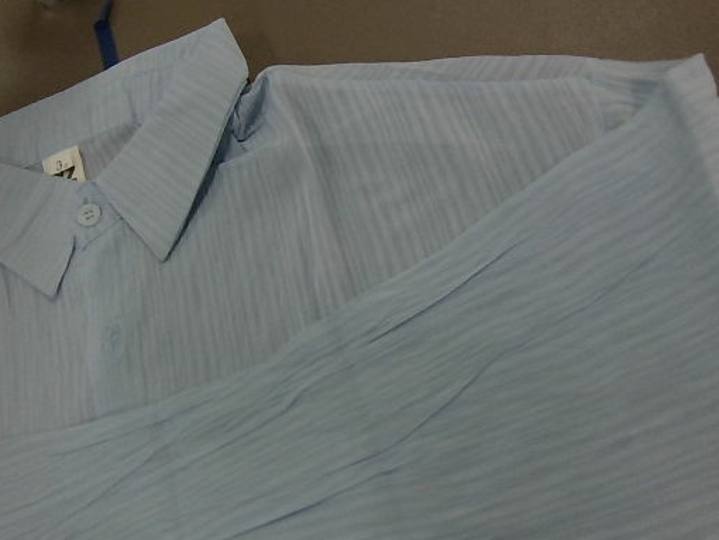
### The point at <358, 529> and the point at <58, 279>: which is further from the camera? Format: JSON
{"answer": "point at <58, 279>"}

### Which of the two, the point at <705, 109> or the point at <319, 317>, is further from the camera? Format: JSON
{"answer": "point at <319, 317>"}

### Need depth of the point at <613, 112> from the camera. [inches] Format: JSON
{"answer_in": 10.5}

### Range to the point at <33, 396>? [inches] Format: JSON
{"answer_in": 12.6}

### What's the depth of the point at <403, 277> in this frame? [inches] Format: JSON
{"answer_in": 10.9}

